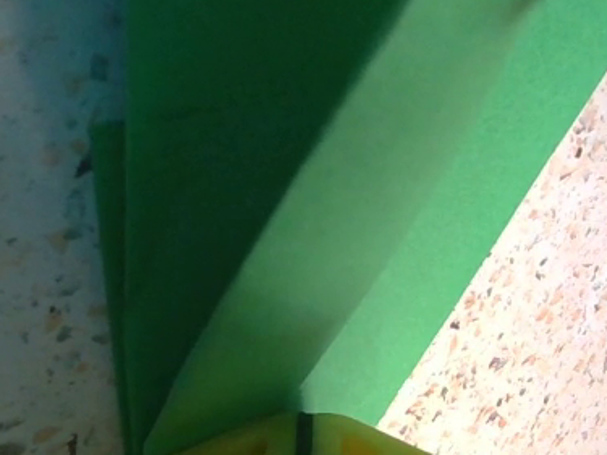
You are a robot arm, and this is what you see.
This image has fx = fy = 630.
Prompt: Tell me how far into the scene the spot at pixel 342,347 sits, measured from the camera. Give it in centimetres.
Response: 9.4

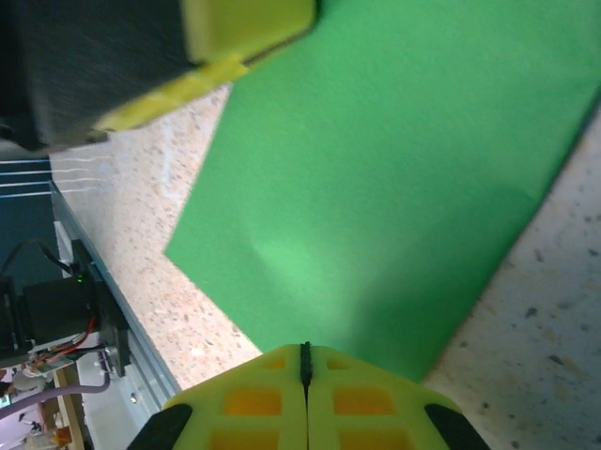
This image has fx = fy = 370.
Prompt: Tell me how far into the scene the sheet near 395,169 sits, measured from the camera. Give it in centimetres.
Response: 8.6

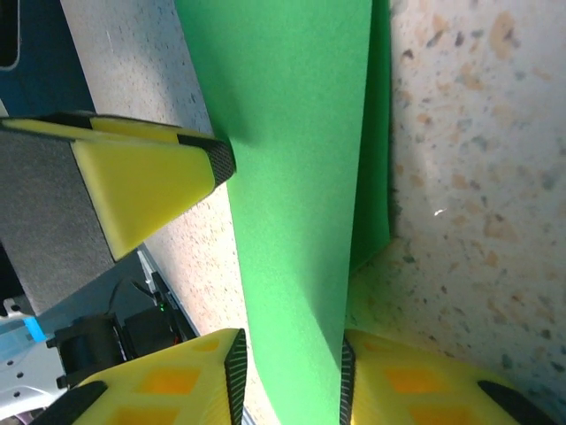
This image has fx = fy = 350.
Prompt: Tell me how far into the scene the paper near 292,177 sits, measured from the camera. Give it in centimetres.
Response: 10.5

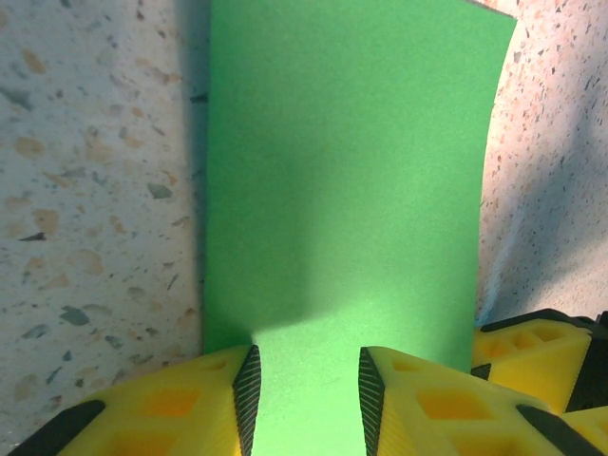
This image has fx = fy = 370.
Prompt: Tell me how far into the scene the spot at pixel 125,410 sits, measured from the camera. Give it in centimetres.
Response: 6.0

